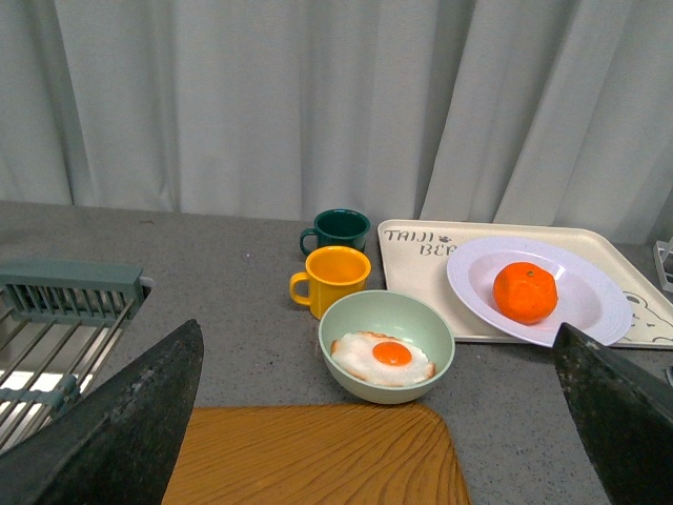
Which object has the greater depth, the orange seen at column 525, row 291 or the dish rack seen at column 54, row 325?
The dish rack.
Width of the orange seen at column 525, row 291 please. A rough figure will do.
8 cm.
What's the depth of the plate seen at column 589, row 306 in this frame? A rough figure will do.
55 cm.
